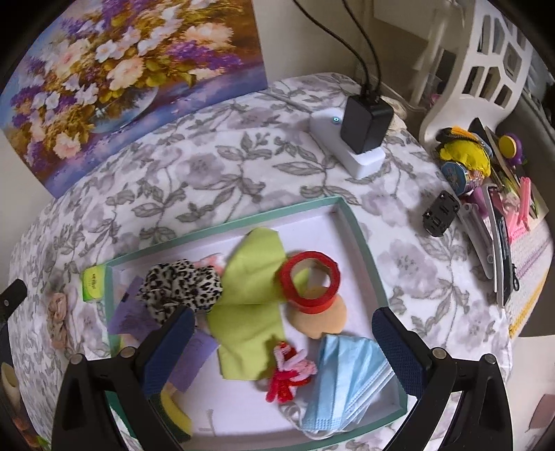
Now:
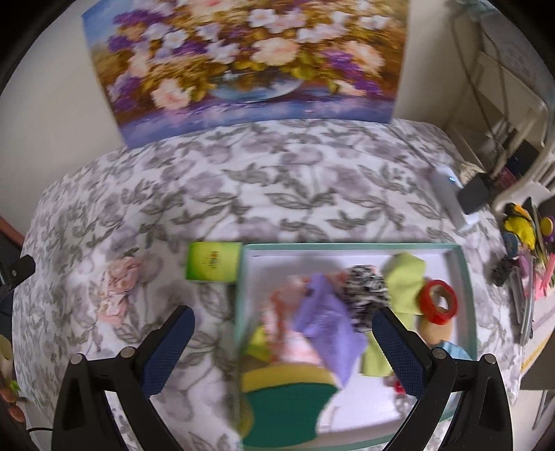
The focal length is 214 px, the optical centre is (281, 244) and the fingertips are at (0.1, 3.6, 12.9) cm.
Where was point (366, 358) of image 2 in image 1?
[222, 359]
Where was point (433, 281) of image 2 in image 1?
[300, 254]
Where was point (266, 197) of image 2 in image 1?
[132, 212]
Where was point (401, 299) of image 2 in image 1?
[248, 287]
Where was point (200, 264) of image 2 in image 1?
[88, 286]
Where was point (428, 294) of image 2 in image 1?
[289, 274]
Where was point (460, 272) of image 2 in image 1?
[352, 231]
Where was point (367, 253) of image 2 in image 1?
[211, 240]
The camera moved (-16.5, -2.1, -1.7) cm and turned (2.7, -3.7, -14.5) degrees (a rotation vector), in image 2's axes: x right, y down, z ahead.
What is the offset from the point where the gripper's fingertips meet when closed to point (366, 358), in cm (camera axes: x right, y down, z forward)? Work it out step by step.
Same point in image 1: (222, 359)
Lens distortion: too large to triangulate
Depth ≈ 19.3 cm
Right of the camera ≈ 9.1 cm
Down from the camera ≈ 12.2 cm
From the fingertips = (right, down, depth) - fingertips = (9.1, 12.2, 19.3) - (0.1, 3.6, 12.9) = (9.0, 8.6, 6.4) cm
Between the fingers? no
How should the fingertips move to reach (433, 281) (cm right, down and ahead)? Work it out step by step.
Same point in image 1: (300, 254)
Lens distortion: too large to triangulate
Depth ≈ 21.4 cm
Right of the camera ≈ 19.0 cm
Down from the camera ≈ 4.6 cm
From the fingertips = (right, down, depth) - fingertips = (19.0, 4.6, 21.4) - (0.1, 3.6, 12.9) = (18.9, 1.0, 8.5) cm
Between the fingers? no
